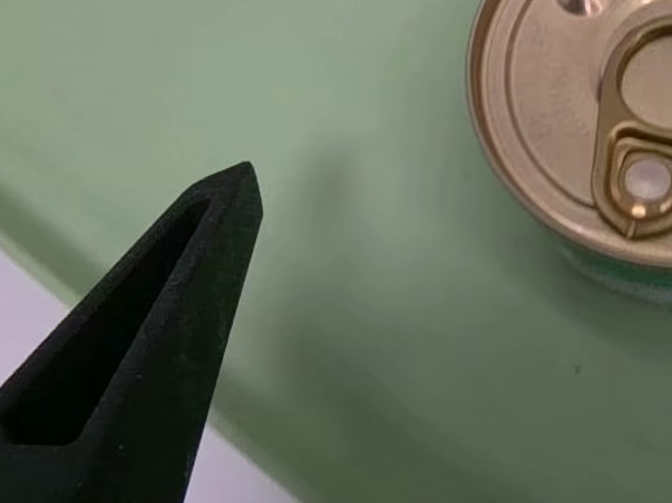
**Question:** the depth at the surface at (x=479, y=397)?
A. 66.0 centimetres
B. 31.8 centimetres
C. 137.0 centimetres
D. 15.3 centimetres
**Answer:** D. 15.3 centimetres

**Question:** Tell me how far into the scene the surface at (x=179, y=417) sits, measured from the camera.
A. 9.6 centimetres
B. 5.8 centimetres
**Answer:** A. 9.6 centimetres

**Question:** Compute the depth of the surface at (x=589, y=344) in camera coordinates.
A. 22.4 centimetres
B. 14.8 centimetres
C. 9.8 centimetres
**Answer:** B. 14.8 centimetres

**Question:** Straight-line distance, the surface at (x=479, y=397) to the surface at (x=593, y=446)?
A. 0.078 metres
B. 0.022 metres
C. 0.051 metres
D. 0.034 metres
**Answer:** B. 0.022 metres

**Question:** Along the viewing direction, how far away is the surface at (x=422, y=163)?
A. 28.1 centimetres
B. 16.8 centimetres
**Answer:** B. 16.8 centimetres

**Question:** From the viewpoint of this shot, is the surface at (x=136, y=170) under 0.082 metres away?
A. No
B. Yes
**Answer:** A. No

